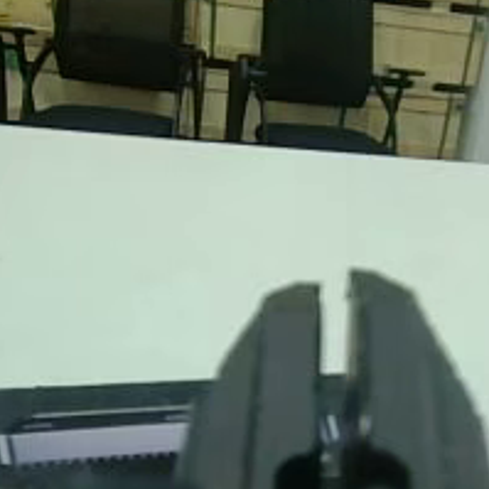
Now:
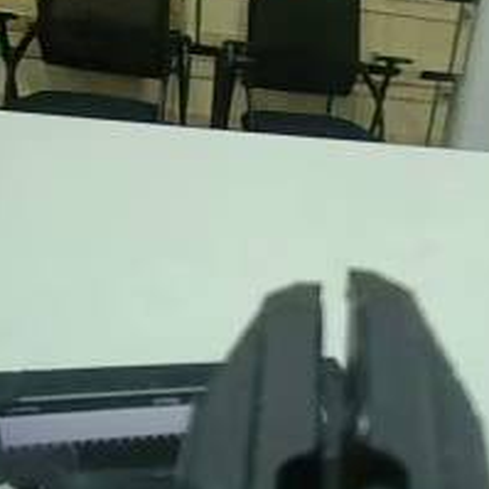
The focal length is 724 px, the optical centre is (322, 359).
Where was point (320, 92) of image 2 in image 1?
[333, 104]
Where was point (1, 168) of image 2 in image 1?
[17, 183]
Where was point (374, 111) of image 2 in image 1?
[387, 123]
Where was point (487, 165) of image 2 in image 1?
out of view
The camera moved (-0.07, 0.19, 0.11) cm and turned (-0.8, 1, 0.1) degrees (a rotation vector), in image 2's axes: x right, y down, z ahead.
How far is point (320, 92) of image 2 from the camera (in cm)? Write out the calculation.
Same point in image 1: (333, 104)
Lens distortion: small
Without the rotation = (333, 104) rotated by (0.8, -1, -0.1) degrees = (320, 93)
Disparity in y = 93 - 92 = 1 px, too small to triangulate
Depth ≈ 254.9 cm
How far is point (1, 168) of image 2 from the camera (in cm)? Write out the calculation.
Same point in image 1: (17, 183)
Lens distortion: small
Without the rotation = (17, 183) rotated by (0.8, -1, -0.1) degrees = (1, 171)
Disparity in y = 171 - 168 = 3 px, too small to triangulate
Depth ≈ 46.3 cm
